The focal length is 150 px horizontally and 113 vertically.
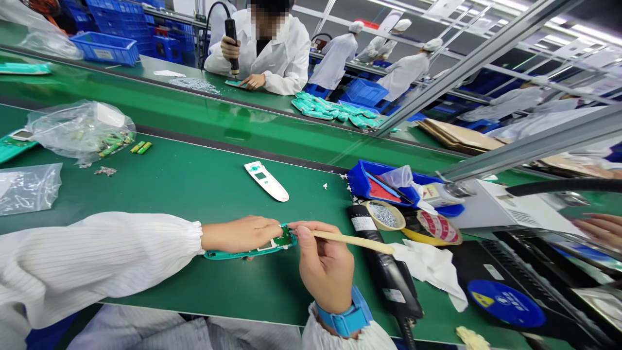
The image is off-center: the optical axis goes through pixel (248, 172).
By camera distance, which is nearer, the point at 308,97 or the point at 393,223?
the point at 393,223

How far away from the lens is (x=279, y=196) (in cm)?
30.3

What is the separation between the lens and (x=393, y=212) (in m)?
0.337

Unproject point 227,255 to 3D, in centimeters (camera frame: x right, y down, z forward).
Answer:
(-2.9, 15.4, 21.5)

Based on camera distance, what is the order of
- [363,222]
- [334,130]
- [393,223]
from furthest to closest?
[334,130] > [393,223] > [363,222]

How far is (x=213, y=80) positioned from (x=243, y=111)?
30.7cm

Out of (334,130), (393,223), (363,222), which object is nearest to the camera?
(363,222)

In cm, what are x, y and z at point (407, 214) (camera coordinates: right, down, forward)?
(34.0, 11.7, 32.7)

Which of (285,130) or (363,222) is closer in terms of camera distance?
(363,222)

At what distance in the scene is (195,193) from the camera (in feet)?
0.933

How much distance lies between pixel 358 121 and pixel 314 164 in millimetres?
488

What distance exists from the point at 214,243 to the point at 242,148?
291 millimetres

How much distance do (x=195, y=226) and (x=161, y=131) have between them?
0.312 metres

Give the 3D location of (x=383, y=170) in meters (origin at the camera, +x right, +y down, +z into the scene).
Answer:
(0.332, -0.010, 0.377)

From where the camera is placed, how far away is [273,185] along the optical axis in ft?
1.053

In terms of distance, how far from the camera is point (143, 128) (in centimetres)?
35.2

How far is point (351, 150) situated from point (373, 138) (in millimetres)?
128

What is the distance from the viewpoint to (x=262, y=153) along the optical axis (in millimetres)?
382

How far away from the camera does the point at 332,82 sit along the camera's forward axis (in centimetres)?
251.8

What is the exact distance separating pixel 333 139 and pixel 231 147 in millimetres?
527

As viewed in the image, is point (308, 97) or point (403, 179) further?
point (308, 97)

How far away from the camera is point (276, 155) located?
388 mm

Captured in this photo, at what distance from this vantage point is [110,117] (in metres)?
0.276
